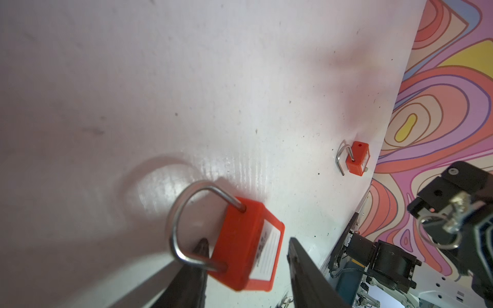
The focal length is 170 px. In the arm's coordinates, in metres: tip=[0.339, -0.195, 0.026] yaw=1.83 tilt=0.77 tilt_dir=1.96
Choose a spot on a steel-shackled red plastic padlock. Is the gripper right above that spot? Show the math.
Steel-shackled red plastic padlock: pixel (245, 245)
Spot straight below the gripper: (246, 250)
Error right in the image ≈ -0.004 m
Error up in the image ≈ 0.010 m
Image right, in the arm's axes = (cos(yaw), sin(yaw)) = (cos(1.83), sin(1.83)) = (-0.256, 0.967)
Image up, in the arm's axes = (-sin(yaw), cos(yaw)) = (-0.967, -0.256)
Move = error right × image right + error up × image up = -0.004 × (-0.256, 0.967) + 0.010 × (-0.967, -0.256) = (-0.009, -0.006) m
Target = tip + move = (0.339, -0.195) + (-0.009, -0.006) = (0.330, -0.201) m
Distance to move = √((-0.009)² + (-0.006)²) = 0.011 m
Lined up (within 0.02 m)? 0.011 < 0.02, so yes
